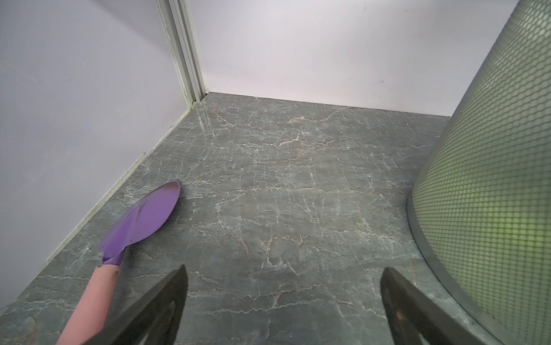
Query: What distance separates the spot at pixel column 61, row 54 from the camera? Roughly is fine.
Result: The spot at pixel column 61, row 54 sits about 22 cm away.
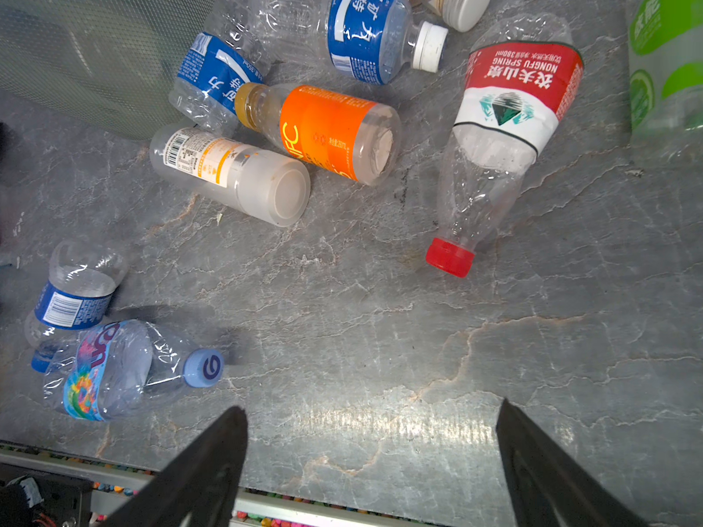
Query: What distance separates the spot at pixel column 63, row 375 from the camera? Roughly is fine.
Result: The spot at pixel column 63, row 375 sits about 32 cm away.
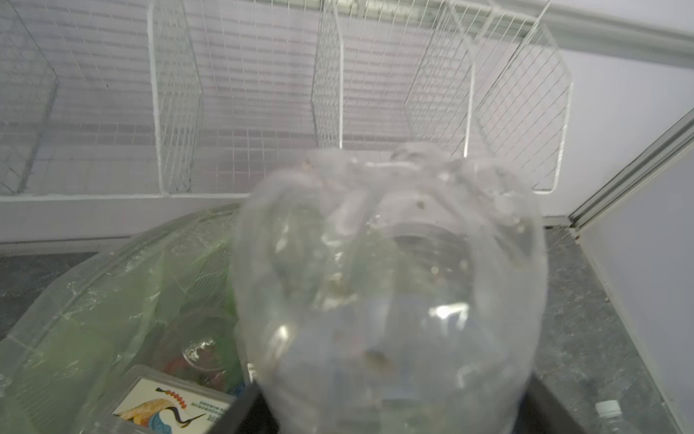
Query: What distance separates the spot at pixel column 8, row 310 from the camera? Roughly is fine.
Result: The spot at pixel column 8, row 310 sits about 48 cm away.
